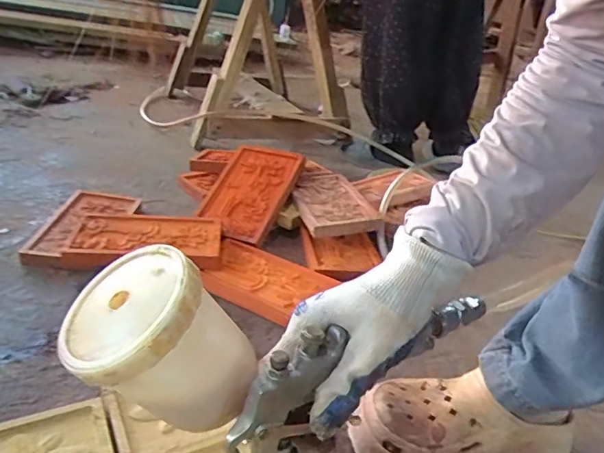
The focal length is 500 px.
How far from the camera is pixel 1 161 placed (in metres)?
1.26

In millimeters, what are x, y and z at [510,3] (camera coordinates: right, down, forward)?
(937, -1002, 2238)

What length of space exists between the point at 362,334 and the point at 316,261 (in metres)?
0.60

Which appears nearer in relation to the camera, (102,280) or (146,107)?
(102,280)

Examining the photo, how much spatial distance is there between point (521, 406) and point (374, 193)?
63.4 centimetres

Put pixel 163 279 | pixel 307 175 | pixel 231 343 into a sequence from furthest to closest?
1. pixel 307 175
2. pixel 231 343
3. pixel 163 279

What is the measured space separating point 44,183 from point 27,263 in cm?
38.5

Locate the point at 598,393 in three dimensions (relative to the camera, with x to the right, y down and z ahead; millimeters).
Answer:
(283, 159, 475)

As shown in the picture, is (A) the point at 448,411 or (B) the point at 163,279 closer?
(B) the point at 163,279

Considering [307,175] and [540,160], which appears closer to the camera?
[540,160]

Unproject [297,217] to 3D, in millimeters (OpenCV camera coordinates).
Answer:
(-9, -17, 979)

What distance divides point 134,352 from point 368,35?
1.18m

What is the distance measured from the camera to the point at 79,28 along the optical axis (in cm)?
200.7

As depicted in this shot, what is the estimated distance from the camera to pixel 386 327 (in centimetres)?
30.9

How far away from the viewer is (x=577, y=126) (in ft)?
1.07

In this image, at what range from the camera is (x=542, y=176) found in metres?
0.33

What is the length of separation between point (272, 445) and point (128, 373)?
0.357 ft

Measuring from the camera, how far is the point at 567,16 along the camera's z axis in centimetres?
30.2

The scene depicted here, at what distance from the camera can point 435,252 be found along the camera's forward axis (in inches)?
12.81

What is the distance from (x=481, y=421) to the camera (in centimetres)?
53.9

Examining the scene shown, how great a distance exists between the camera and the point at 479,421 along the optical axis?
53.9 centimetres

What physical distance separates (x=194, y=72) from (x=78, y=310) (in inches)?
78.76

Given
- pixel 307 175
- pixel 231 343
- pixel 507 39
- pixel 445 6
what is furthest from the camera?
pixel 507 39
